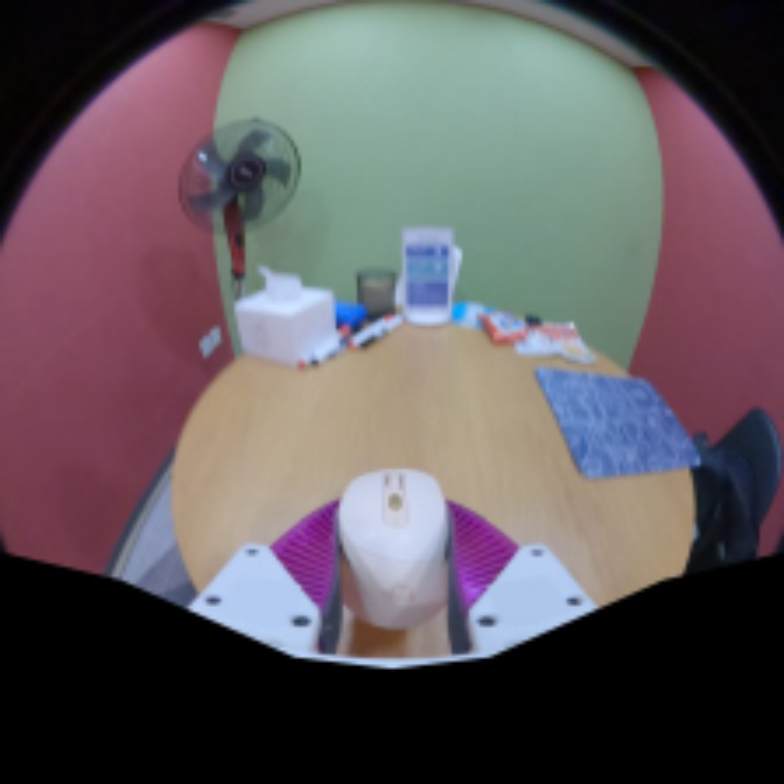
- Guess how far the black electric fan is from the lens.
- 683 mm
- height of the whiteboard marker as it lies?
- 16 mm
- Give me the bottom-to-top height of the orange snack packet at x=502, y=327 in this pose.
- 38 mm
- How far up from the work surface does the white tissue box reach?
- 95 mm
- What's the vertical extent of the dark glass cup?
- 98 mm
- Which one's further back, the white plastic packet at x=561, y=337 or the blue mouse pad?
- the white plastic packet
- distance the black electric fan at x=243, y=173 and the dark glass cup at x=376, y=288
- 649 mm
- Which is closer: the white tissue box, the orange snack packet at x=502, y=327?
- the white tissue box
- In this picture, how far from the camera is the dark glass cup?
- 600 mm
